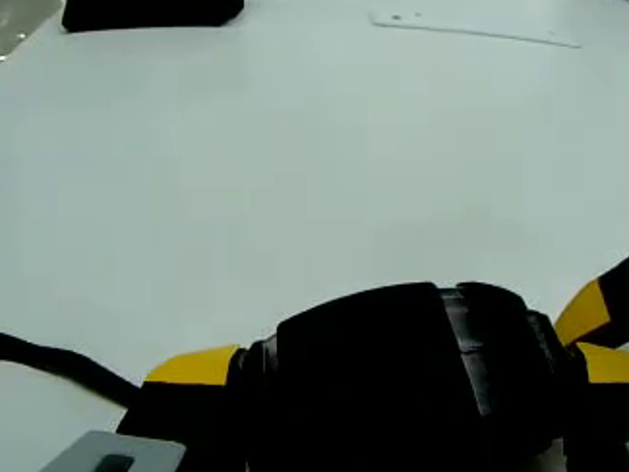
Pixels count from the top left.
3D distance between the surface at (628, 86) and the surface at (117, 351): 0.54 m
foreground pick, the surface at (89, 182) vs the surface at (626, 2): the surface at (89, 182)
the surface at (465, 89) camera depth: 0.31 m
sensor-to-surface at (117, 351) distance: 0.16 m
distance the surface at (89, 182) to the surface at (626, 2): 1.31 m
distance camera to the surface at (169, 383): 0.10 m
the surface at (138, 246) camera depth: 0.20 m
